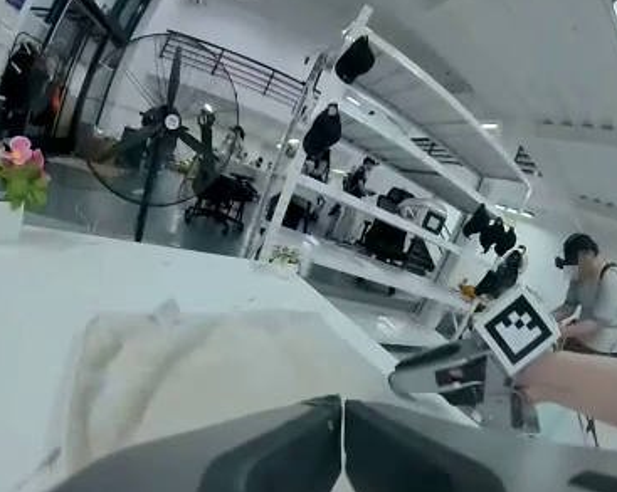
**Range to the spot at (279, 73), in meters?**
about 6.16 m

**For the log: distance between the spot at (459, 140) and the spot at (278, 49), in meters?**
about 6.26 m

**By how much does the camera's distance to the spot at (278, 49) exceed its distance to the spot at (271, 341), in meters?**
about 5.58 m

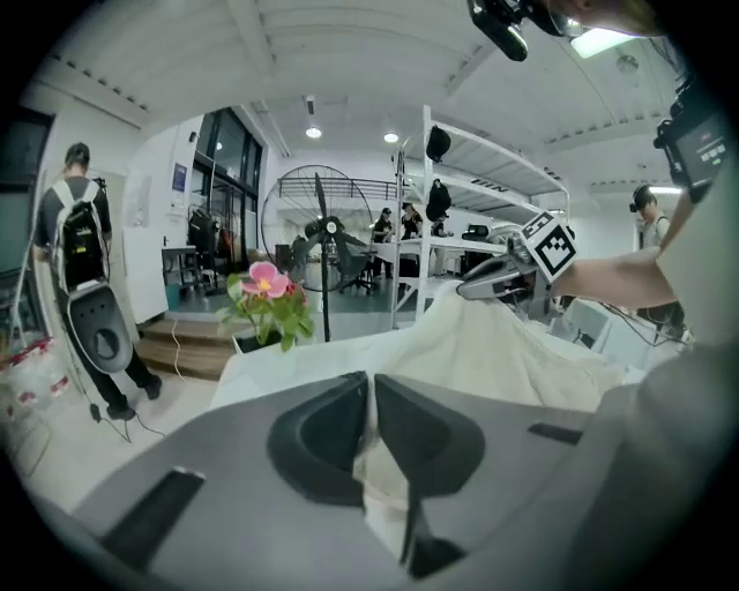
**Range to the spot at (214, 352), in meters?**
about 1.17 m

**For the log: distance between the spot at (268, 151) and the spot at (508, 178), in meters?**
about 6.99 m

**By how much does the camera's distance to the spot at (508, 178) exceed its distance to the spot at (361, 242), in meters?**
about 0.20 m

